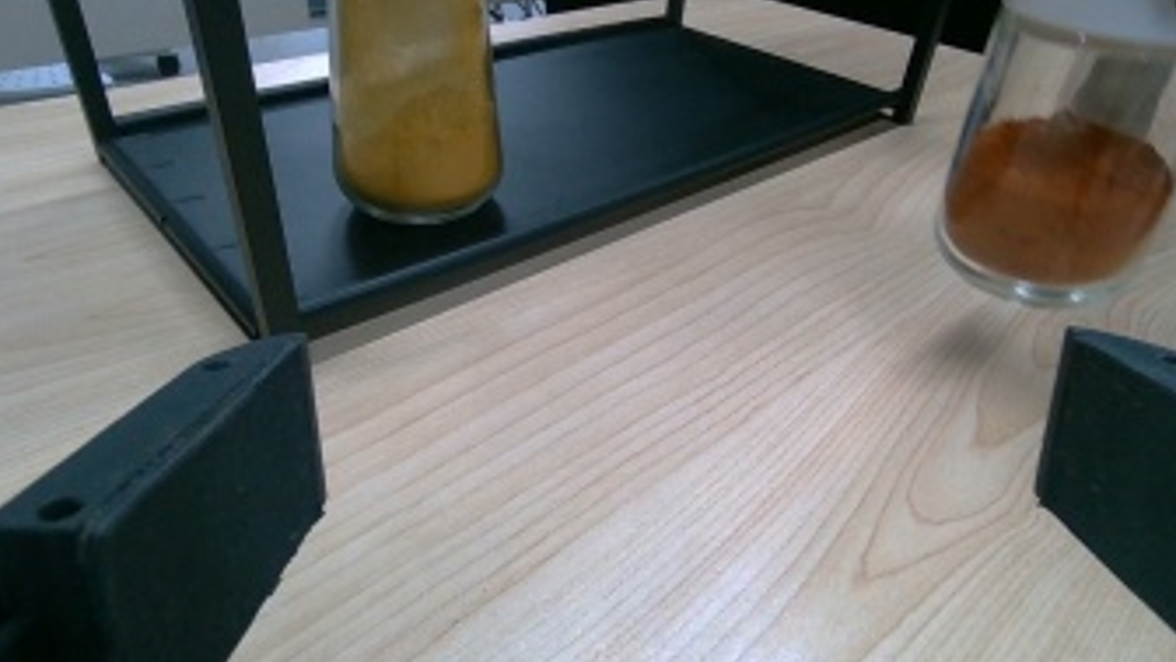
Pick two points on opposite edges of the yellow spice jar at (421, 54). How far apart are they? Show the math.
True span ~ 5.8 cm
Edge pixels: (329, 60), (486, 51)
Span in the image = sqrt((486 - 329)**2 + (60 - 51)**2) = 157 px
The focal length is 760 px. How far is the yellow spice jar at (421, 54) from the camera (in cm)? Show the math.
Depth = focal length * true span / span in the image = 760 * 5.8 / 157 = 28.1 cm
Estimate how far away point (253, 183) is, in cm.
21.3
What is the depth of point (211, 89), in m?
0.195
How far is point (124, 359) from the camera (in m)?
0.252
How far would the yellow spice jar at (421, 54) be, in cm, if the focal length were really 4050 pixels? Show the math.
Depth = focal length * true span / span in the image = 4050 * 5.8 / 157 = 149.6 cm
